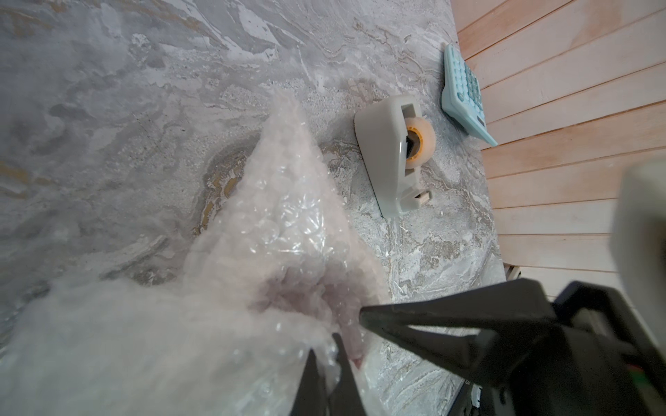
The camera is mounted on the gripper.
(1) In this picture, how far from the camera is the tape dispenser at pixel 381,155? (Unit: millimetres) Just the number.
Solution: 240
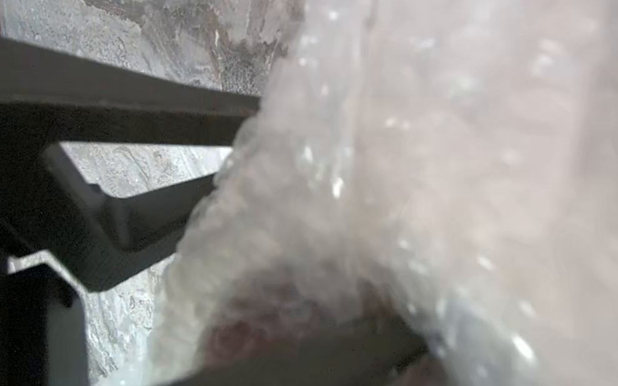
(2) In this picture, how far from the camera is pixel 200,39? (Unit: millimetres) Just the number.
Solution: 228
